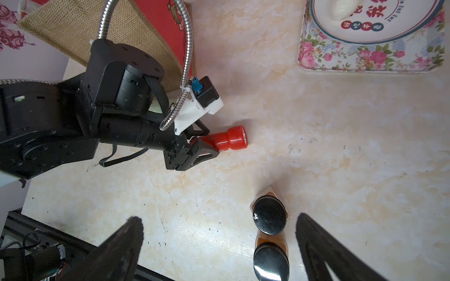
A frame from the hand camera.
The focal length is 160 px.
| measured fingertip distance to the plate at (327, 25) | 41 centimeters |
